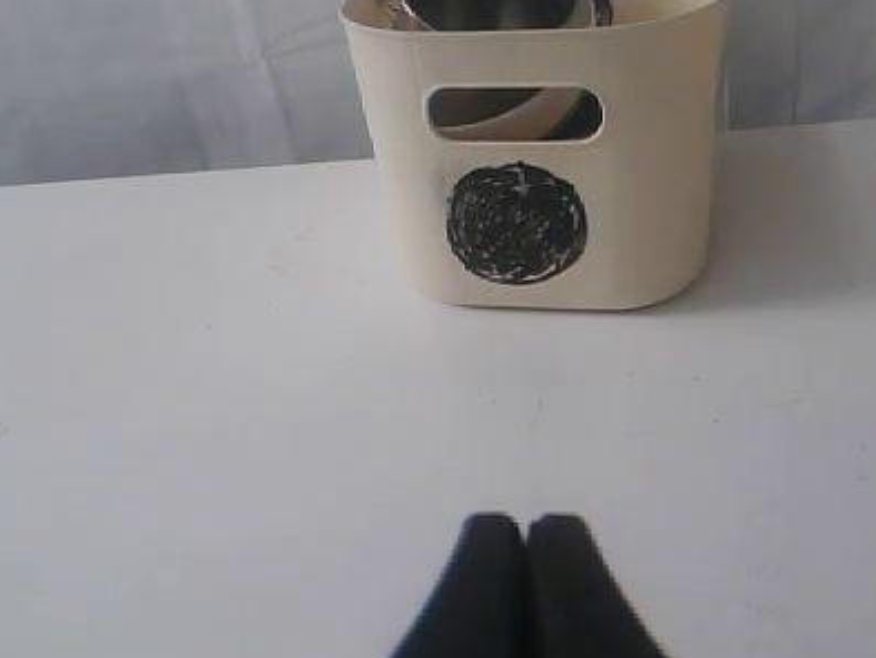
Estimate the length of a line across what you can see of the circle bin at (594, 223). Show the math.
True span ≈ 15.6 cm
Edge pixels: (365, 107), (714, 107)
Span in pixels = 714 - 365 = 349 px
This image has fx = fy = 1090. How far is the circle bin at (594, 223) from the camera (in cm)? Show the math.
Depth = focal length × true span / span in pixels = 1090 × 15.6 / 349 = 48.7 cm
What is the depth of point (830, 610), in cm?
35.2
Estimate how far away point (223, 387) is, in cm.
50.2
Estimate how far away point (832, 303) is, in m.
0.52
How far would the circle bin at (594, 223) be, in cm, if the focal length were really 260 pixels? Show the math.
Depth = focal length × true span / span in pixels = 260 × 15.6 / 349 = 11.6 cm
